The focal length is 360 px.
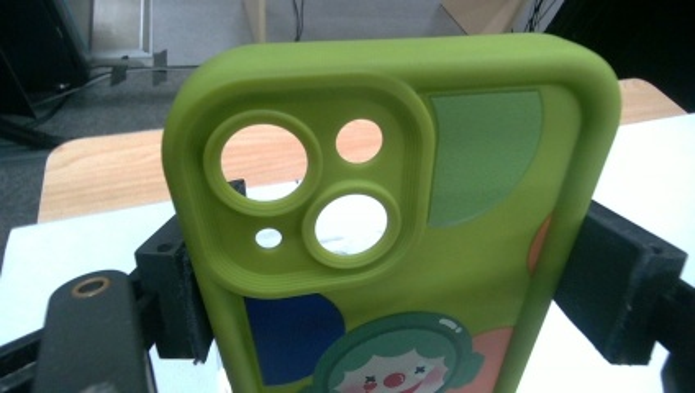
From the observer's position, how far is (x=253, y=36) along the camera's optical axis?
146.4cm

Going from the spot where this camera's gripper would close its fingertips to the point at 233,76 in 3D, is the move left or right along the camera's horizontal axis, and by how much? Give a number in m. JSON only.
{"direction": "left", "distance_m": 0.026}

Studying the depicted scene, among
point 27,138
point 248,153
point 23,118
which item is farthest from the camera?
point 23,118

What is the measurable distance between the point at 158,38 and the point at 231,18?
319mm

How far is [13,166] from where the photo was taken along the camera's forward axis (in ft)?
3.138

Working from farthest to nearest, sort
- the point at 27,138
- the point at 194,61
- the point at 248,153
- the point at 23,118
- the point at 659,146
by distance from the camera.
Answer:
the point at 194,61, the point at 23,118, the point at 27,138, the point at 659,146, the point at 248,153

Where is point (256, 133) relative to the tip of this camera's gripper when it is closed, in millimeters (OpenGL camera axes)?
(-98, 63, -232)

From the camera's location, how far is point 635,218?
0.352m

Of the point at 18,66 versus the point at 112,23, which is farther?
the point at 112,23

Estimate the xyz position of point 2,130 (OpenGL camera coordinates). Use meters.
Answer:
(-0.910, 0.176, -0.932)

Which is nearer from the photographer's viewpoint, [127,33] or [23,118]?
[23,118]

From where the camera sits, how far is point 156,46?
52.99 inches

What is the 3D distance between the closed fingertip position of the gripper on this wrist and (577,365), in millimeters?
242

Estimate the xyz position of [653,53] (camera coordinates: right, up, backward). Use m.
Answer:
(0.989, 0.466, -1.145)

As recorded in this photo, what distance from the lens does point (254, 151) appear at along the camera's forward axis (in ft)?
1.083

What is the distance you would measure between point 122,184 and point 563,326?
1.198 ft

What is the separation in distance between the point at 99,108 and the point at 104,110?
0.019 metres

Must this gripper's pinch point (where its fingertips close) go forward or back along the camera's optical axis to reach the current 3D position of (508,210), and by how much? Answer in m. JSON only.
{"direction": "back", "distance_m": 0.042}

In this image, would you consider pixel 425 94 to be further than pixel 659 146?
No

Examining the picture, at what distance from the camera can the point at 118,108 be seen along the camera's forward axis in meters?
1.159

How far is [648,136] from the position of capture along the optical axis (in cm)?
43.9

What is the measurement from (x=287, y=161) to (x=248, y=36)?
1351 millimetres

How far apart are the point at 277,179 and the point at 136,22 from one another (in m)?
1.514

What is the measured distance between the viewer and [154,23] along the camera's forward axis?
4.696 ft

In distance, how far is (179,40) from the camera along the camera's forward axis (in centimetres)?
138.9

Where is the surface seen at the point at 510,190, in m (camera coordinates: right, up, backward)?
(0.031, 0.001, -0.068)

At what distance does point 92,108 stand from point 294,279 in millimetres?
1379
